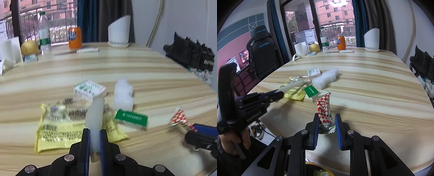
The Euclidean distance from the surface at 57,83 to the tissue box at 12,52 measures 330 millimetres.
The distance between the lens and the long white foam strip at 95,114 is 144 millimetres.
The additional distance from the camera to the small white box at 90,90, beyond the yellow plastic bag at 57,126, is 67 millimetres.
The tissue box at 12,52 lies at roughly 406 millimetres from the camera.
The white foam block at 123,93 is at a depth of 227 millimetres.
